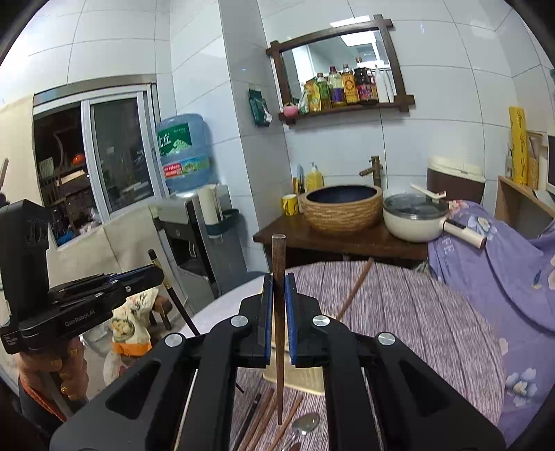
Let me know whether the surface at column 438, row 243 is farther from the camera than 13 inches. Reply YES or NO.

YES.

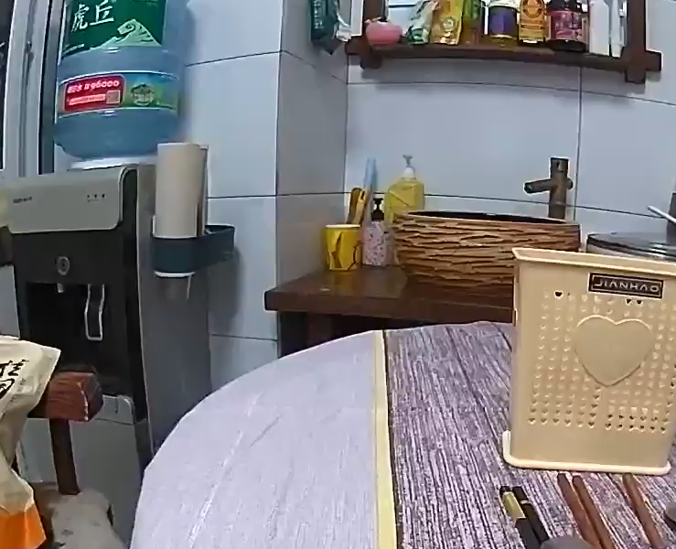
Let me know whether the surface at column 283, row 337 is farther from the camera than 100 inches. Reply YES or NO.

NO.

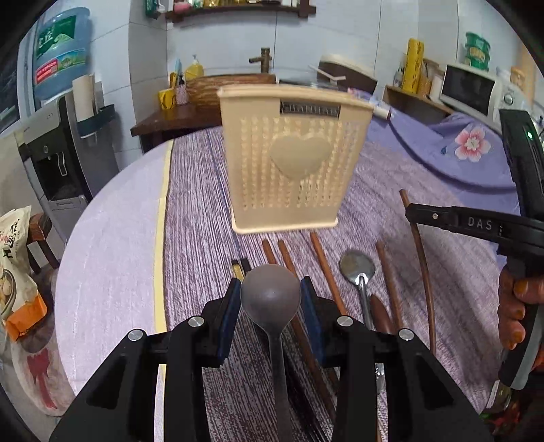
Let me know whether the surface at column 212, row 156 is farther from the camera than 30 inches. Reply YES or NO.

NO.

